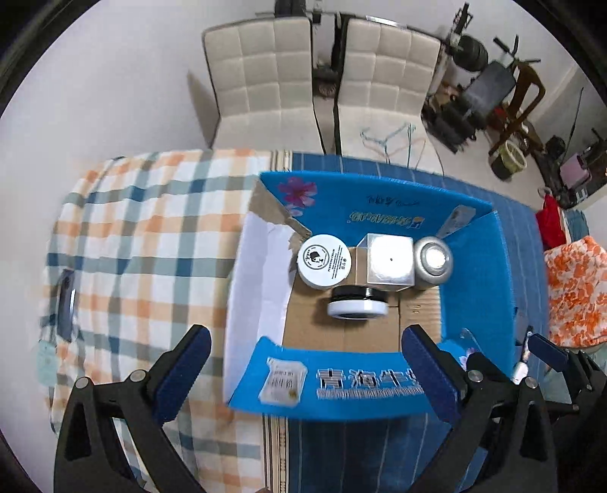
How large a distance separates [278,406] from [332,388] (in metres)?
0.066

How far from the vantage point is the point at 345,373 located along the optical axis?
254 mm

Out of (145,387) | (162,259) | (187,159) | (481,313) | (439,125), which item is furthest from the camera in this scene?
(439,125)

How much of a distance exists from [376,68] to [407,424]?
109.0 cm

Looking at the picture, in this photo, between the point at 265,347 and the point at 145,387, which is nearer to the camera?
the point at 145,387

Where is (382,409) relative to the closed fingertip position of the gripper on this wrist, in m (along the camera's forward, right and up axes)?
(0.057, 0.078, -0.116)

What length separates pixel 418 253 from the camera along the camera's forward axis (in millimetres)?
280

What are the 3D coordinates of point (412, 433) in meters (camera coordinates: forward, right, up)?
(0.262, 0.171, -0.276)

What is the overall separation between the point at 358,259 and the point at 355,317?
8.2cm

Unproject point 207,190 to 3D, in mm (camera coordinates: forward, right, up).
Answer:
(366, -168, 117)

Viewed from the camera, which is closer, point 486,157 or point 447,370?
point 447,370

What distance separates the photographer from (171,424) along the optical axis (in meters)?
0.256

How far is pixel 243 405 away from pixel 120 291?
0.306 metres

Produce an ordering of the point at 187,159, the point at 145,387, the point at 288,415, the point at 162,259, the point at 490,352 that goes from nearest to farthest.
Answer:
the point at 145,387 < the point at 288,415 < the point at 490,352 < the point at 162,259 < the point at 187,159

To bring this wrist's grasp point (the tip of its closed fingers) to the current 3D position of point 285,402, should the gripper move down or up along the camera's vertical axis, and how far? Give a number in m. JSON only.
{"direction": "down", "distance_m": 0.106}

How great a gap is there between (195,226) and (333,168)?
25.1cm

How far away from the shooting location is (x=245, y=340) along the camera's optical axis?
0.240 metres

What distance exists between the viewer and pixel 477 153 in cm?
136.4

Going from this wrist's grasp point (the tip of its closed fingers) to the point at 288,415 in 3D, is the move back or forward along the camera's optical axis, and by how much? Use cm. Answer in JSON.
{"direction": "forward", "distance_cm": 4.8}

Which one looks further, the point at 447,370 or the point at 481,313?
the point at 481,313

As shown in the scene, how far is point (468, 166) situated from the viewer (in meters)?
1.309

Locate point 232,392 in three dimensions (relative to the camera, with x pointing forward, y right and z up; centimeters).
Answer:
(19.5, -7.2, -13.2)

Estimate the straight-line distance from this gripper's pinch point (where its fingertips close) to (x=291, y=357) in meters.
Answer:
0.176

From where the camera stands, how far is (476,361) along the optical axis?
11.5cm

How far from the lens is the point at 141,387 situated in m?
0.061

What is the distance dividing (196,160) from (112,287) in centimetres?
28.7

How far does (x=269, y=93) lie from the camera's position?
29.93 inches
